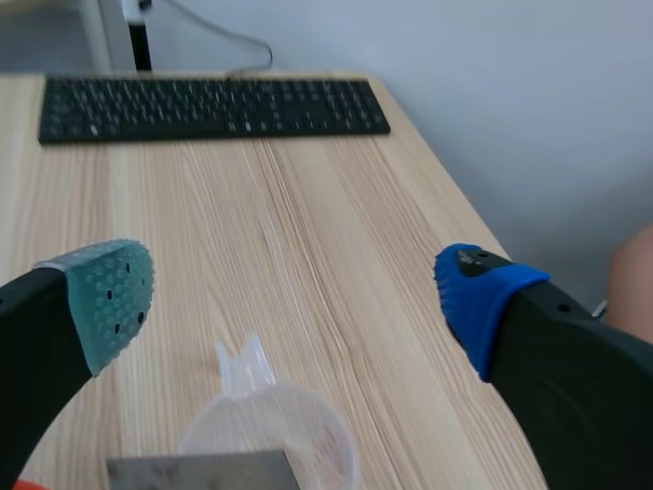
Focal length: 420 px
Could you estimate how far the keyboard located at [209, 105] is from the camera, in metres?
0.523 metres or so.
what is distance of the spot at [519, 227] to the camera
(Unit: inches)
Roughly 29.2 inches from the viewpoint.
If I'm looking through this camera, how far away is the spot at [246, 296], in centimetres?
Around 37.5 centimetres.
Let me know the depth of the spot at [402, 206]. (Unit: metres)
0.484 metres, roughly.
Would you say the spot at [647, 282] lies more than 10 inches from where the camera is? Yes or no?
Yes
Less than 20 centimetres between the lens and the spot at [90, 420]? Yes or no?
No
